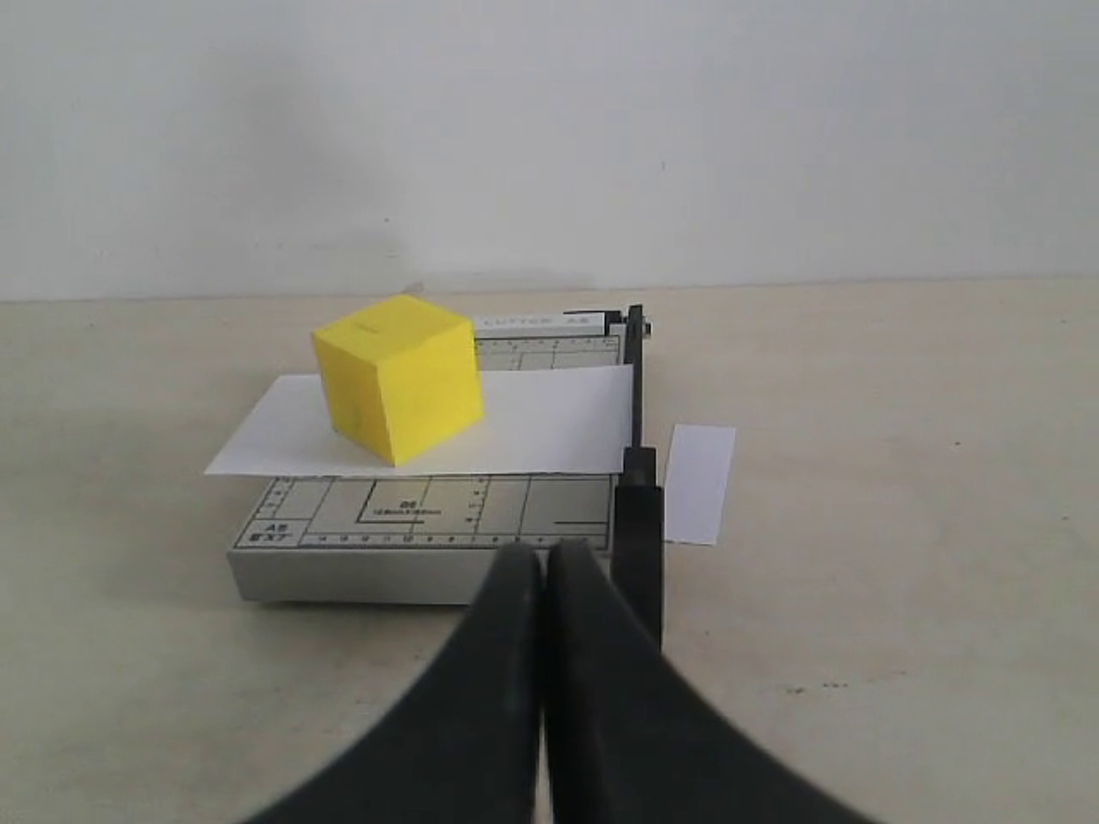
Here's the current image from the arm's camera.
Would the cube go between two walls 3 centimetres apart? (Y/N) N
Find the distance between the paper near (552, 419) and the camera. roughly 45.8 centimetres
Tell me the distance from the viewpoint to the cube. roughly 41.0 centimetres
